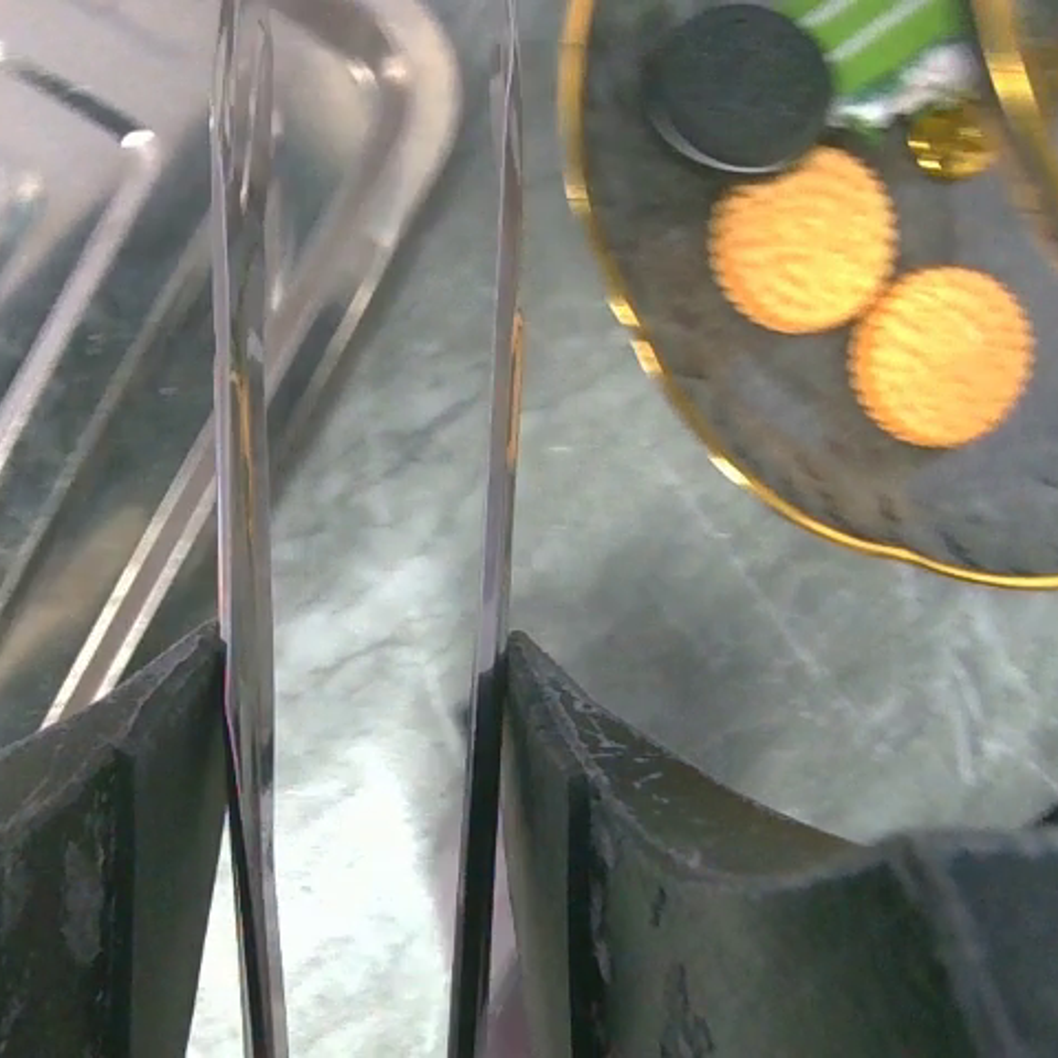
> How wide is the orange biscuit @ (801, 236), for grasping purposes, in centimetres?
4.8
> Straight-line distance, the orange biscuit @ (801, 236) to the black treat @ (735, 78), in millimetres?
44
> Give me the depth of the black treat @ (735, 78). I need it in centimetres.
23.9
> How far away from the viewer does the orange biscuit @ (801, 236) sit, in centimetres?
24.8
